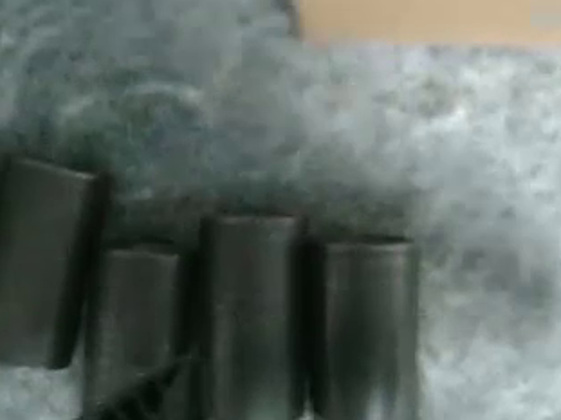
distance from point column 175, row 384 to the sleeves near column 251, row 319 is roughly 2cm
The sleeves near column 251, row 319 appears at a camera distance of 13cm.
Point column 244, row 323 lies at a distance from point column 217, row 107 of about 4cm.
